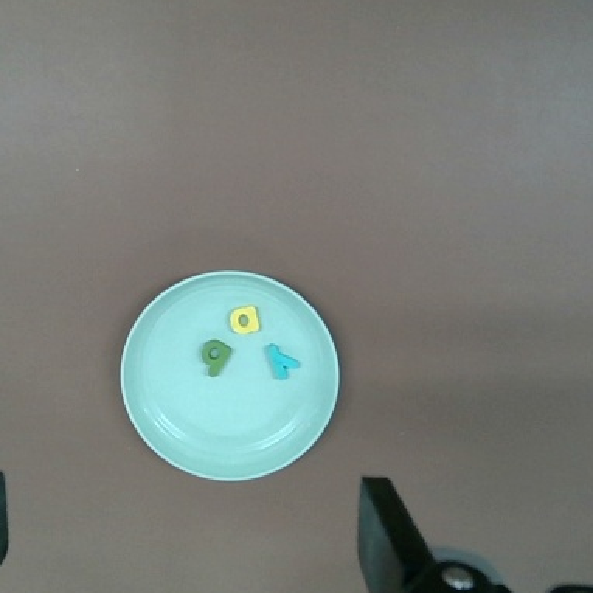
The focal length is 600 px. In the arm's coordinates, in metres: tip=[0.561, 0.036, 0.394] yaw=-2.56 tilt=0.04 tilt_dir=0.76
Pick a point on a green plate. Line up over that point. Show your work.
Green plate: at (193, 426)
Going straight down, the gripper lands at: (228, 284)
Offset right in the picture ≈ -0.035 m
Offset up in the picture ≈ -0.137 m
Picture right, in the arm's axes = (cos(yaw), sin(yaw)) = (cos(-2.56), sin(-2.56)) = (-0.836, -0.549)
Picture up, in the arm's axes = (-sin(yaw), cos(yaw)) = (0.549, -0.836)
Move = offset right * picture right + offset up * picture up = -0.035 * (-0.836, -0.549) + (-0.137) * (0.549, -0.836) = (-0.046, 0.134) m
Goal = tip + move = (0.561, 0.036) + (-0.046, 0.134) = (0.515, 0.170) m
Distance to move = sqrt((-0.046)^2 + 0.134^2) = 0.142 m
Lined up before the move (within 0.02 m)? 0.142 >= 0.02, so no
